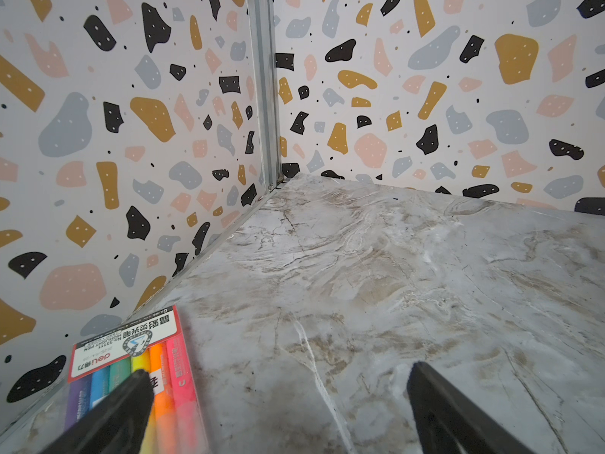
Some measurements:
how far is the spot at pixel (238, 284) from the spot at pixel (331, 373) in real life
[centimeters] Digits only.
13.9
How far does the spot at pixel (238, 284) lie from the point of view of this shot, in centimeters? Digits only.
29.5
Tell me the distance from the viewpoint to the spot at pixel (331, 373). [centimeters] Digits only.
21.2
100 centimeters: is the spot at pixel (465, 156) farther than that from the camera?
No
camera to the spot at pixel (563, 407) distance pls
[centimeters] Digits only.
19.7
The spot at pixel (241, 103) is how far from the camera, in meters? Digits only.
0.453
